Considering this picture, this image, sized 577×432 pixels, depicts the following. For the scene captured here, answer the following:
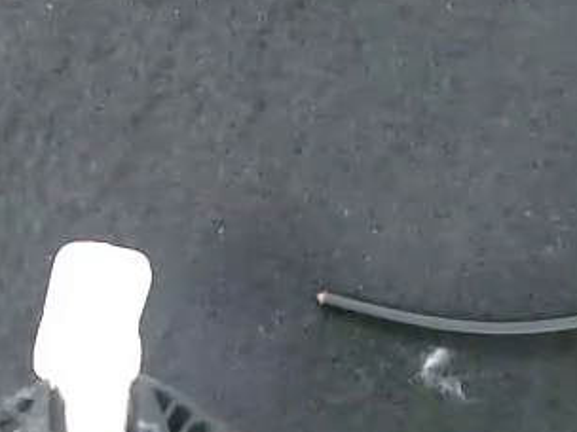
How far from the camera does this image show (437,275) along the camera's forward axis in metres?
0.189

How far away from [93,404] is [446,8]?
120 millimetres

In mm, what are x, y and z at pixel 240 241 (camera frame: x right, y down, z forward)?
(-10, 5, 184)

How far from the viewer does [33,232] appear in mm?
176

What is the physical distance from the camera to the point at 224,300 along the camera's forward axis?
0.181m

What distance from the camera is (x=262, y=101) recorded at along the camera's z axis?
189 mm

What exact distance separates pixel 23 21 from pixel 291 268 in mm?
78

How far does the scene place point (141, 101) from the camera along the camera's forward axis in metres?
0.185

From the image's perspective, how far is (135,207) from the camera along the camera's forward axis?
0.594 feet

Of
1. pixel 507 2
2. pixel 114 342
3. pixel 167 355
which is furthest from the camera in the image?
pixel 507 2

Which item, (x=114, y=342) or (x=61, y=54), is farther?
(x=61, y=54)

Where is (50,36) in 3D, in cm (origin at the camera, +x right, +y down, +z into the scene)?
(-5.1, -3.9, 18.4)

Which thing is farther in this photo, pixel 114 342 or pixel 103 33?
pixel 103 33

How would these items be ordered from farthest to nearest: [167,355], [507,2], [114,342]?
[507,2], [167,355], [114,342]

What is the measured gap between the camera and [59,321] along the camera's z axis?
134mm

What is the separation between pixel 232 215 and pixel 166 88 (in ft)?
0.101

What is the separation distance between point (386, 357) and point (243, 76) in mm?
67

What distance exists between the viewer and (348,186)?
0.189m

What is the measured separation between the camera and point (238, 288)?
0.182 m

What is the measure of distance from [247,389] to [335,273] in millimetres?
31

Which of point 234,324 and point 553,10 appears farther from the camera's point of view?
point 553,10

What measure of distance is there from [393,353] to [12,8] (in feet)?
0.360

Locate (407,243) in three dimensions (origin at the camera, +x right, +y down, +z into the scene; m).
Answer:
(0.025, 0.006, 0.189)
